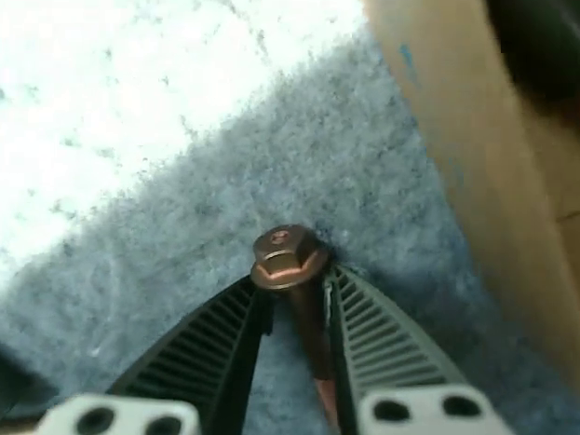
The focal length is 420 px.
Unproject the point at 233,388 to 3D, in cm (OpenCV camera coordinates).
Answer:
(-1.2, 3.7, 9.2)

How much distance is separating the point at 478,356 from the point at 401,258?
0.130 ft

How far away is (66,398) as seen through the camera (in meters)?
0.14

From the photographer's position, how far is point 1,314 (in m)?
0.12

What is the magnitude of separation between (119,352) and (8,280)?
3.7 cm

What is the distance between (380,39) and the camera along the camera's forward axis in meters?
0.09

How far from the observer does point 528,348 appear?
0.12 metres

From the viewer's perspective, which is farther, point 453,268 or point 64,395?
point 64,395

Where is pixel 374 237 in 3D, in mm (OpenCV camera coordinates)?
(21, 5, 105)

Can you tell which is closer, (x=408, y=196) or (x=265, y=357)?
(x=408, y=196)

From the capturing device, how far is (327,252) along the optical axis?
0.10 metres

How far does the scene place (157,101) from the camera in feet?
0.31

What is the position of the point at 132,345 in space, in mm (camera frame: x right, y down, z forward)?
(-47, 38, 125)

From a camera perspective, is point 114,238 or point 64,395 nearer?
point 114,238

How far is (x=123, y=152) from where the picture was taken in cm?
10.0

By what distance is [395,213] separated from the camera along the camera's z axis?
102mm

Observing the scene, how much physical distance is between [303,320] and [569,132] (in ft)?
0.24

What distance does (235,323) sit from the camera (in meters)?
0.10

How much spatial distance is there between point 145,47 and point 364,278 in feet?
0.25

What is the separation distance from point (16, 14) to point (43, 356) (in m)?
0.10
